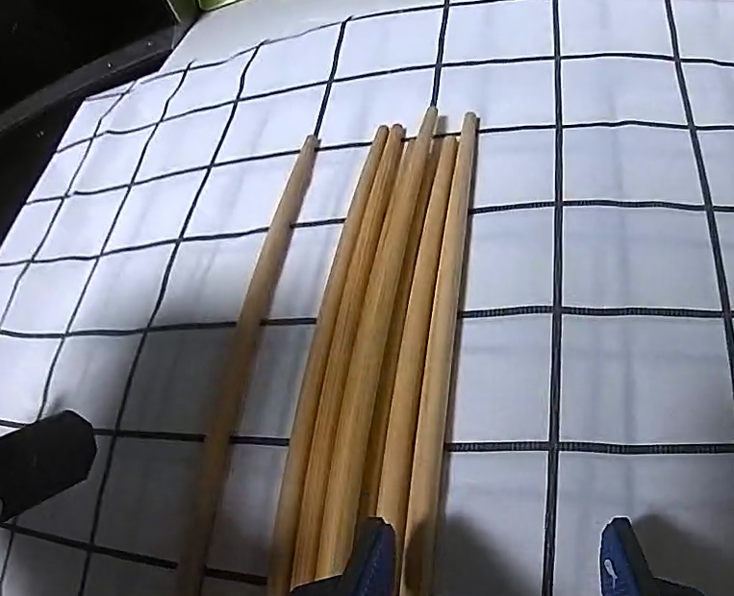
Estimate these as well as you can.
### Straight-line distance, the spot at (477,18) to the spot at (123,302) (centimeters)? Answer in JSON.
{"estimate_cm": 18.3}

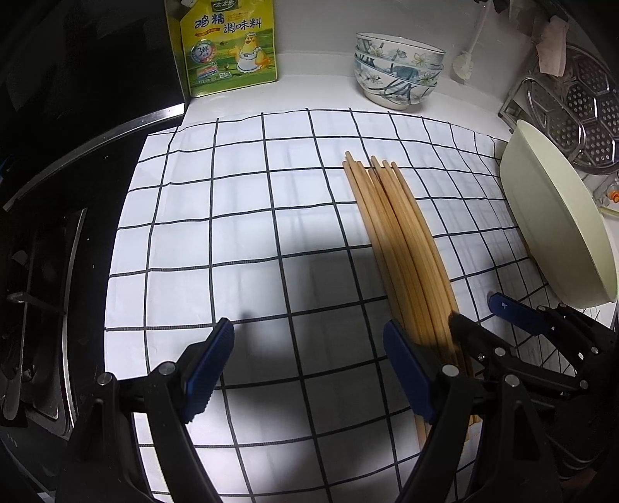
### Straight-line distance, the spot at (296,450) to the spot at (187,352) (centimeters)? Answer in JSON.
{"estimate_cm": 8.9}

